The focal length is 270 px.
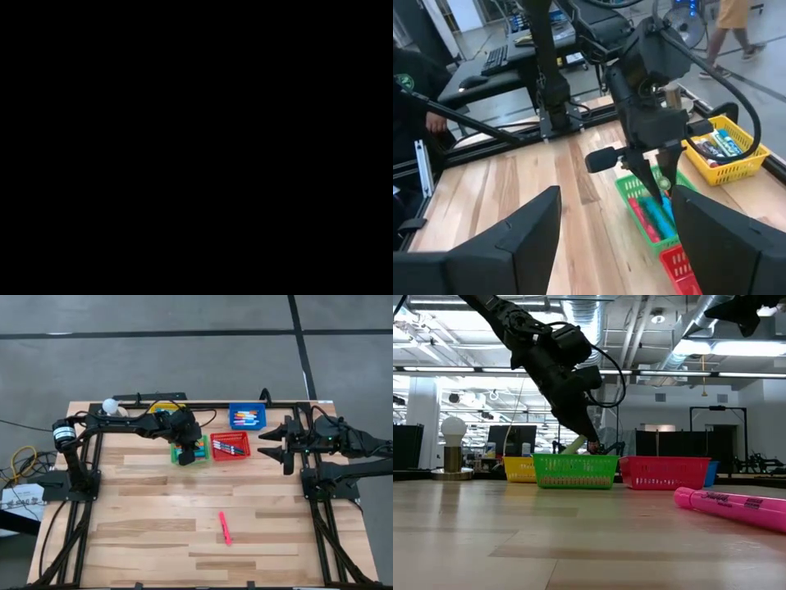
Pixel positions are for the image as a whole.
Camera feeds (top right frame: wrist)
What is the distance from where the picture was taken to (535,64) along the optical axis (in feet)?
3.680

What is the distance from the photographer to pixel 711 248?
0.076m

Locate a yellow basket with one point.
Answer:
(735, 160)

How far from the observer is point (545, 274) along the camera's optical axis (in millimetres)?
82

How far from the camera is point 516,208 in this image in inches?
22.20

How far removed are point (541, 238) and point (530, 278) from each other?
0.44 inches

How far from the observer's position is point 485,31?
178.15 inches

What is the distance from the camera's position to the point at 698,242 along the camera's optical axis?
83mm

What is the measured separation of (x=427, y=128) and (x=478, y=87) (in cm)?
46.6

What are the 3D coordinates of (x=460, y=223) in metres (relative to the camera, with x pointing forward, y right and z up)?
(0.563, -0.275, -0.161)

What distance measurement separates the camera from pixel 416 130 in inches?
26.75

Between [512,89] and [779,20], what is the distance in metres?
3.980

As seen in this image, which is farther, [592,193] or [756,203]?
[592,193]

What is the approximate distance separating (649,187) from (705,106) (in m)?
0.420

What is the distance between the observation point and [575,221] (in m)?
0.499

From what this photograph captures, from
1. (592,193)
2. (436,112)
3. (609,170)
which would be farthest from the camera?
(436,112)

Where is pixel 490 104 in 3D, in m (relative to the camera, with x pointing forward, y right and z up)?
(3.111, -1.156, 0.503)

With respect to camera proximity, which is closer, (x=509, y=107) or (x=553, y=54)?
(x=553, y=54)
